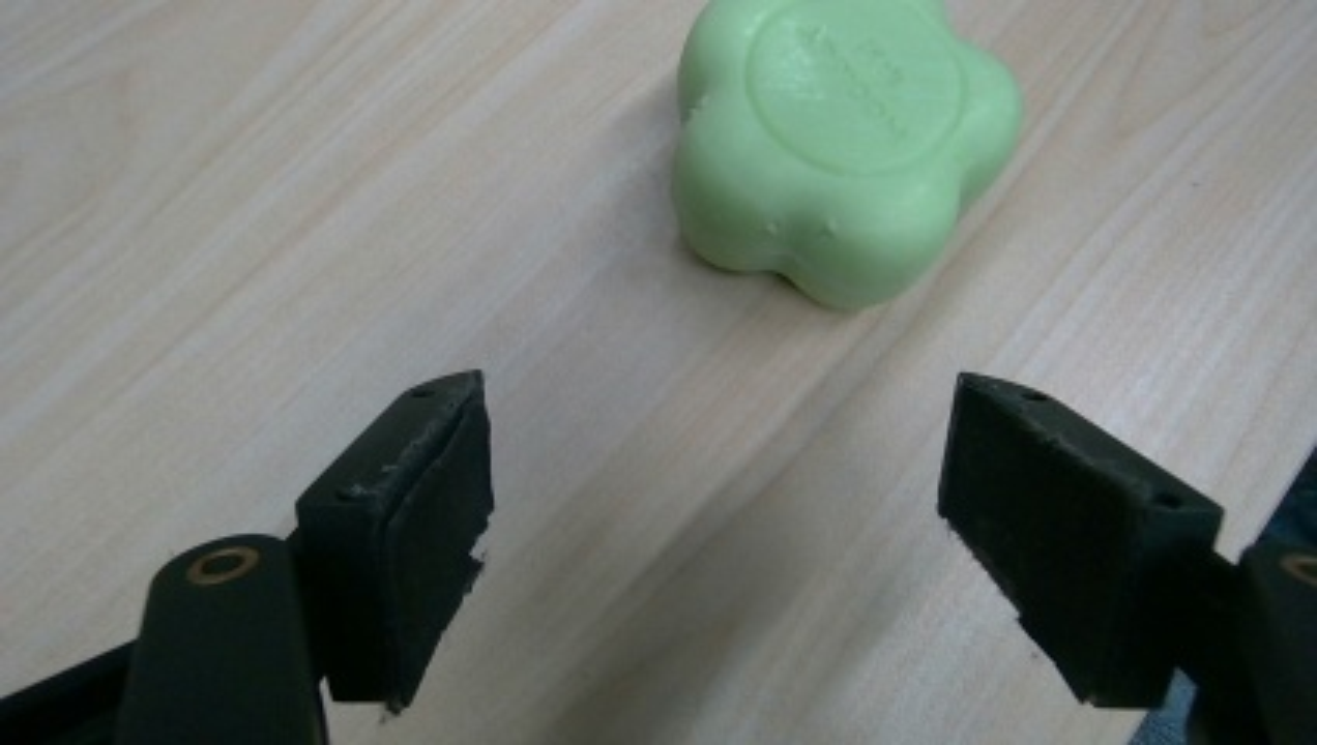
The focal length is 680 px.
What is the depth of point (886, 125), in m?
0.115
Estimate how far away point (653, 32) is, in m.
0.163
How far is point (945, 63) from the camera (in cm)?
11.8
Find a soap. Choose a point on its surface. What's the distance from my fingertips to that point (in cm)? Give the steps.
Where the fingertips would meet: pixel (716, 417), depth ≈ 11.4 cm
Soap: pixel (846, 141), depth ≈ 11.4 cm
Ahead = object depth - fingertip depth = 11.4 - 11.4 = 0.0 cm
Right of the fingertips ≈ 2.2 cm
Down from the fingertips ≈ -4.7 cm
Distance = √(ahead² + right² + down²) = √(0.0² + 2.2² + (-4.7)²) = 5.2 cm
